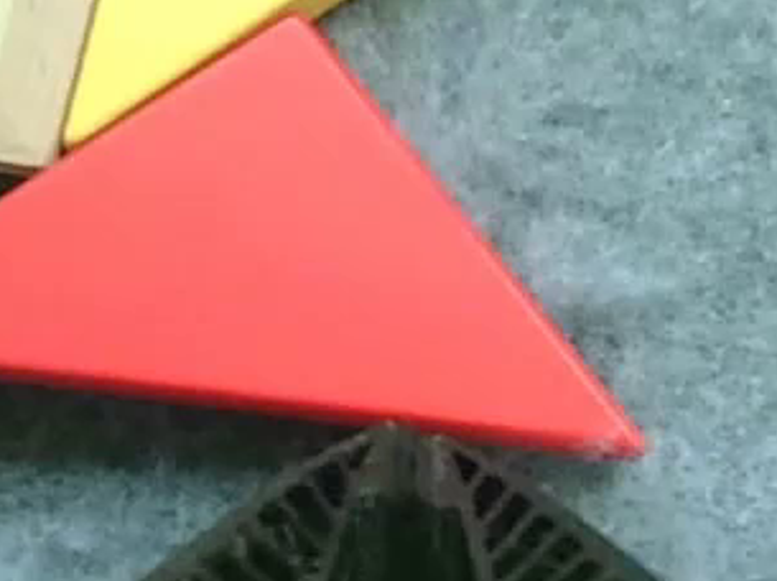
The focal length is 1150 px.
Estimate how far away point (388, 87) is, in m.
0.147
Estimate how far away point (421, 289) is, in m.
0.127
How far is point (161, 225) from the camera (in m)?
0.129
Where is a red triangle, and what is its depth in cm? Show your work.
Pixel: (248, 248)
Opposite edges: (220, 403), (268, 29)
Apparent size = sqrt((268 - 220)^2 + (403 - 29)^2) = 377 px
True size: about 4.4 cm
Distance = focal length * true size / apparent size = 1150 * 4.4 / 377 = 13.4 cm
